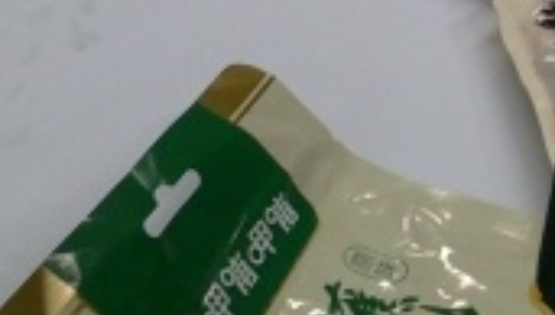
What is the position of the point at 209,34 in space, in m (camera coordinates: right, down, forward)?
(-0.027, -0.048, 0.273)

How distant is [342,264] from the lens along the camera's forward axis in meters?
0.201

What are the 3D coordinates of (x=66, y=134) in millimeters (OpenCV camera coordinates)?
(-74, -8, 240)

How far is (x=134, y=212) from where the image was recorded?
0.534 ft

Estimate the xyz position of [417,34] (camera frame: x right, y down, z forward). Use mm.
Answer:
(50, -45, 268)

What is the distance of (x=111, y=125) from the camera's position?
0.242m

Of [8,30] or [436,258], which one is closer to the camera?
[436,258]

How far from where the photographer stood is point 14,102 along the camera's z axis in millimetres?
252

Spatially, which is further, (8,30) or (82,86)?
(8,30)

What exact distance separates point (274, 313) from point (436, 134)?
86mm

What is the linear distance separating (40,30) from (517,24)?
18.0 cm

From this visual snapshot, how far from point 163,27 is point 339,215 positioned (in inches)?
4.46

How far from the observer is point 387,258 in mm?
204

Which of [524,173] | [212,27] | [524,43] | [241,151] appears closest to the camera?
[241,151]

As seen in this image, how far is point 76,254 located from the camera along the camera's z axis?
0.491 feet

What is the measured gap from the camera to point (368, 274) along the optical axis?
0.200m

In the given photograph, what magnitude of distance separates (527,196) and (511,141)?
21 millimetres

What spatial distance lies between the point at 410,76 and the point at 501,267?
0.257 feet

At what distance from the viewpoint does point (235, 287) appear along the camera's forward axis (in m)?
0.176

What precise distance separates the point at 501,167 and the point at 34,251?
0.144 m

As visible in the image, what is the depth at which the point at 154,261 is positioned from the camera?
16.1cm

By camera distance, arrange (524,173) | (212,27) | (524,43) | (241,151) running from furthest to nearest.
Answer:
(212,27)
(524,43)
(524,173)
(241,151)

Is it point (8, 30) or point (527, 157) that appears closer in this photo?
point (527, 157)
